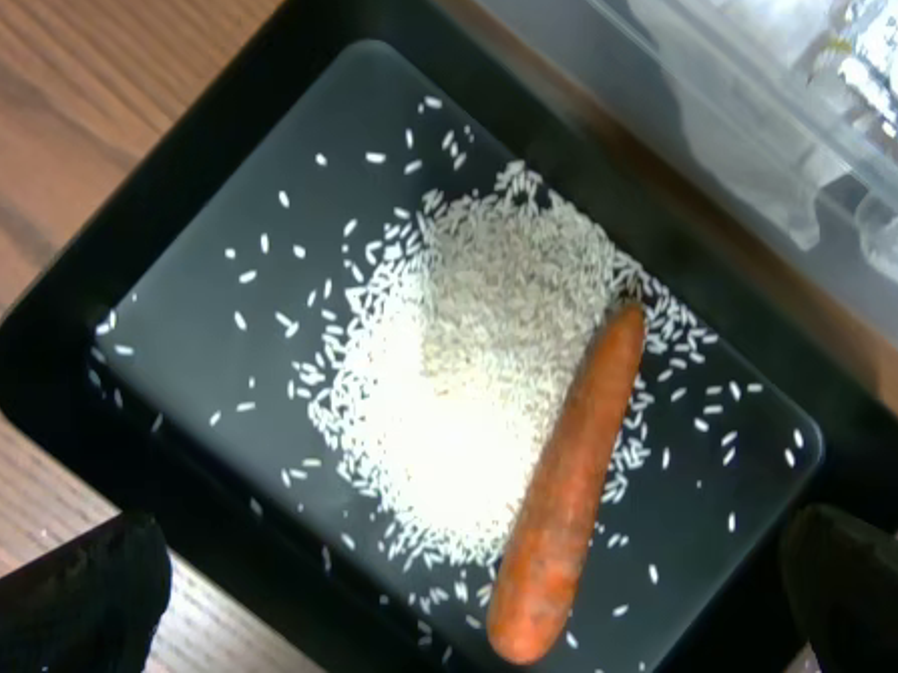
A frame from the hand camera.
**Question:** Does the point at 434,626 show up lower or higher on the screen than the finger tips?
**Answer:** Lower.

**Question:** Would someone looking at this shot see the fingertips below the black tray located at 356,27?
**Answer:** Yes.

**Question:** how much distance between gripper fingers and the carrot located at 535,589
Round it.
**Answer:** Approx. 6 in.

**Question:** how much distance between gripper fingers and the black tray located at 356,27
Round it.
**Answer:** Approx. 8 in.

